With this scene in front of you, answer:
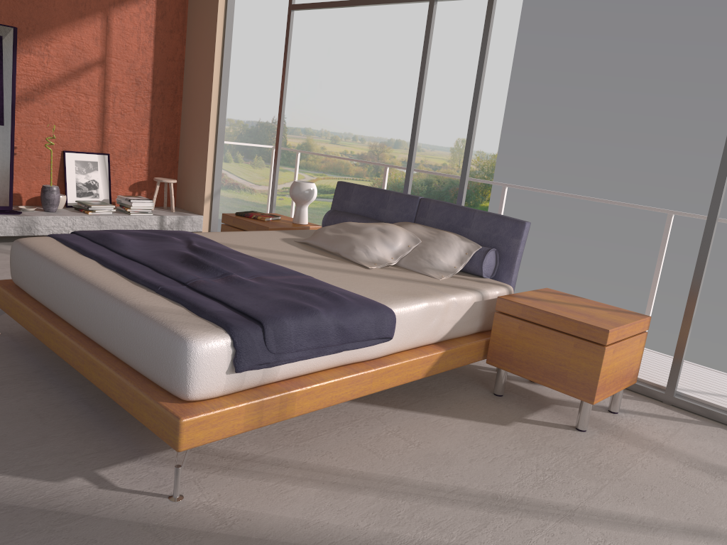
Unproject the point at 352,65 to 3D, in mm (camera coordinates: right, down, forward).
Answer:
(-400, -7523, 22886)

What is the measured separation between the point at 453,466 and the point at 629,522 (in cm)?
70

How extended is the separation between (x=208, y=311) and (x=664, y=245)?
11.1ft

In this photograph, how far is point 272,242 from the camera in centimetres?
414

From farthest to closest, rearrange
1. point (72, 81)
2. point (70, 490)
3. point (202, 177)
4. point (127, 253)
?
1. point (202, 177)
2. point (72, 81)
3. point (127, 253)
4. point (70, 490)

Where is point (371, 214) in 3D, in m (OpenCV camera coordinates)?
(0.06, -0.43, 4.65)

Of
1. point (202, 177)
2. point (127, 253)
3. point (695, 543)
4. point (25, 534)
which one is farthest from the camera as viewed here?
point (202, 177)

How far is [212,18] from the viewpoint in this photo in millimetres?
6463

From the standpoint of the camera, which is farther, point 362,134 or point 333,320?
point 362,134

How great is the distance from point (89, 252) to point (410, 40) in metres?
21.7

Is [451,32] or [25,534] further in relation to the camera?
[451,32]

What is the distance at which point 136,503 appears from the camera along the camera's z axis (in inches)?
84.9

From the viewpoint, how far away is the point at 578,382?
3.13 m

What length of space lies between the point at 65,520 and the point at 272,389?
2.71ft

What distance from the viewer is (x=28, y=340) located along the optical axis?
3.47 m

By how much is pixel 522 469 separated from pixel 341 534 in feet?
3.19

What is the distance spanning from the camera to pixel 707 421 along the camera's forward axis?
3548 mm

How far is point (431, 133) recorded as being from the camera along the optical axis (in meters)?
23.7

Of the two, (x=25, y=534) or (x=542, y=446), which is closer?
(x=25, y=534)

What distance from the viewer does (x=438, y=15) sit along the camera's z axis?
2284cm

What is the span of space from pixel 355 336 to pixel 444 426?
0.72 metres

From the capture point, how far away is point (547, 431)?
314 cm

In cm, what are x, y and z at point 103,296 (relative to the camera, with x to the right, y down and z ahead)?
(-108, 10, 260)
